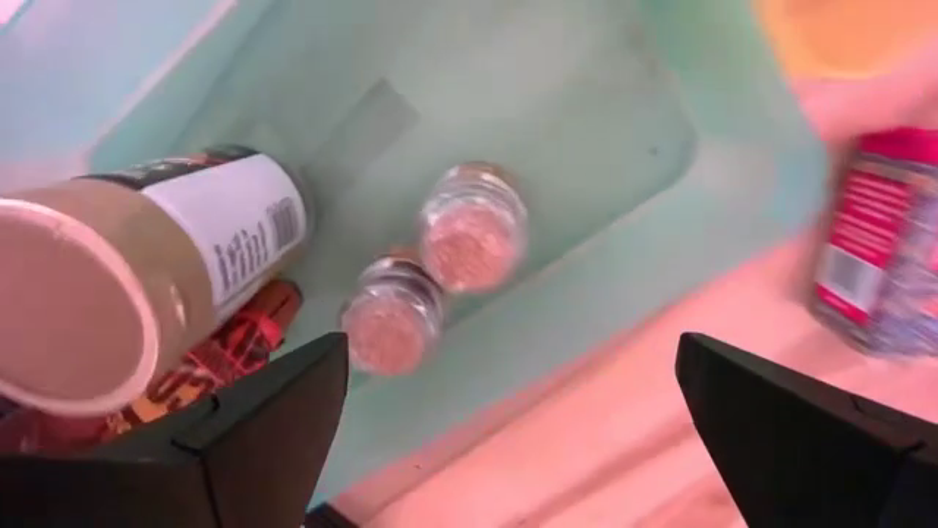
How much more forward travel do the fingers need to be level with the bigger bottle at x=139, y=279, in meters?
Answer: 0.010 meters
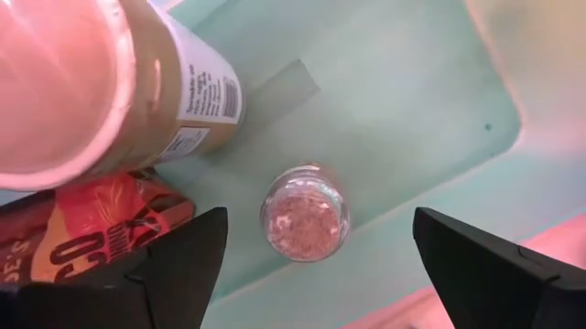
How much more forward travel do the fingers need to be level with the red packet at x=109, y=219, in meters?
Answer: 0.010 meters
